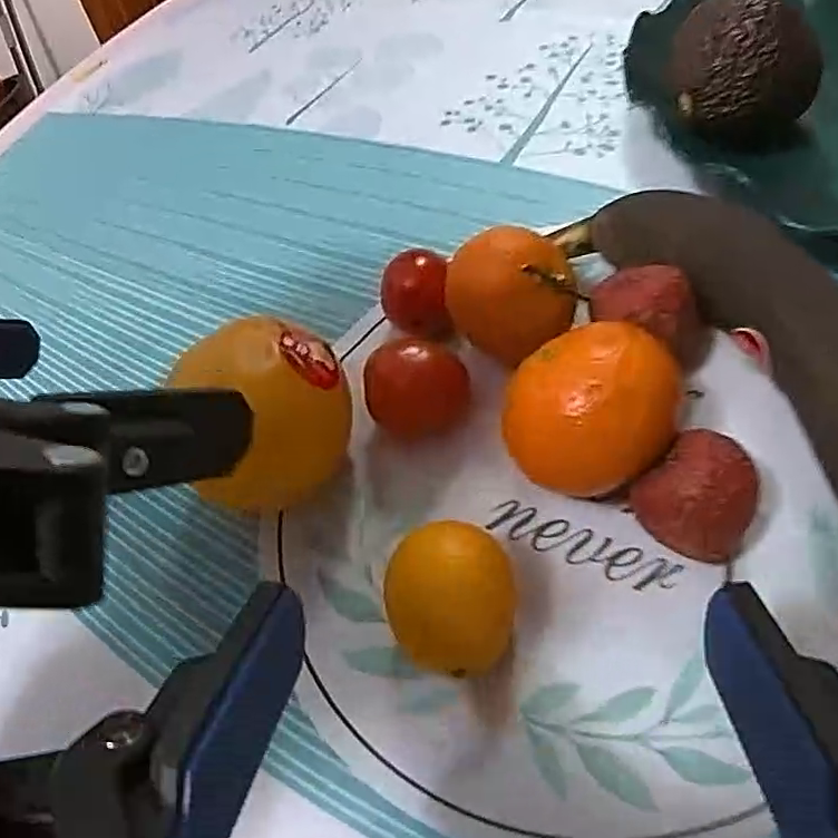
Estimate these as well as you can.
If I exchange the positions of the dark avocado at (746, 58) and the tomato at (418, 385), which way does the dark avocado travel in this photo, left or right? Left.
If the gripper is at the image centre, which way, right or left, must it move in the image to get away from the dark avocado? Left.
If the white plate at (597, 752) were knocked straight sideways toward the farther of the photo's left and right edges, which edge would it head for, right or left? Left.
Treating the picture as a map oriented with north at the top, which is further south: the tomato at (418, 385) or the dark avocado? The tomato.
